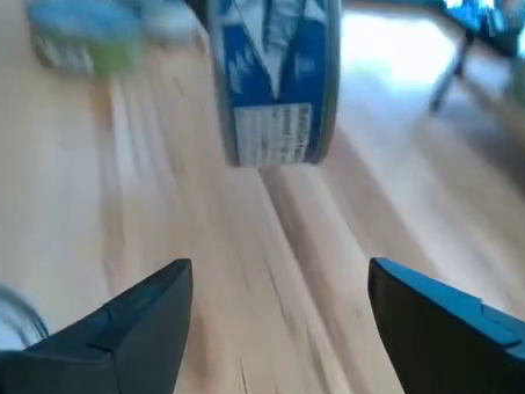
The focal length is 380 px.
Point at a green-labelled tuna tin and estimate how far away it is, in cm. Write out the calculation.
Pixel: (85, 33)
Endpoints: (31, 38), (139, 38)
Apparent size = 139 - 31 = 108 px
True size: about 7.5 cm
Depth = focal length * true size / apparent size = 380 * 7.5 / 108 = 26.4 cm
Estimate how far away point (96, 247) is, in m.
0.188
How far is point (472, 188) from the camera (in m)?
0.292
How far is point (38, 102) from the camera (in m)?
0.255
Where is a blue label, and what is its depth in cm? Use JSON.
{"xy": [272, 29], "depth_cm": 9.9}
